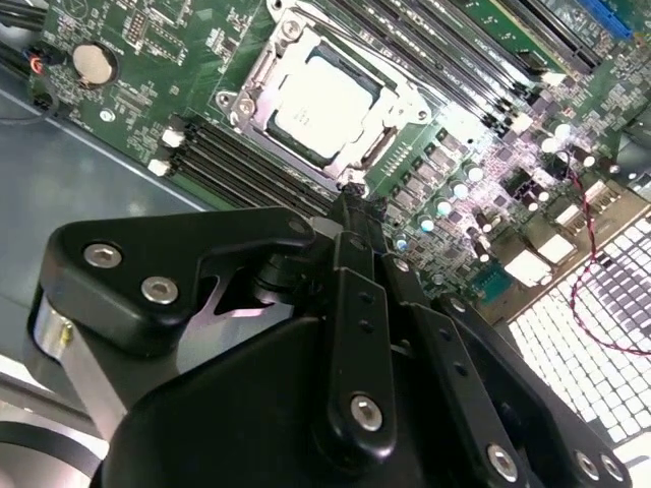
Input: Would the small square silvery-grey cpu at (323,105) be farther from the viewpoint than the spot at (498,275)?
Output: no
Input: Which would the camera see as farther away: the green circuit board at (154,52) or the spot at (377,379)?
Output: green circuit board at (154,52)
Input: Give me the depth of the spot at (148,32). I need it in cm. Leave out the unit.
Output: 20.6
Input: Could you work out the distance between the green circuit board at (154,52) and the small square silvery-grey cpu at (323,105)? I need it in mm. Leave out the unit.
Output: 94
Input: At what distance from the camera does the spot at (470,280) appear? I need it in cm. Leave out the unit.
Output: 27.4
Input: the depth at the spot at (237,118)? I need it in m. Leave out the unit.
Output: 0.223
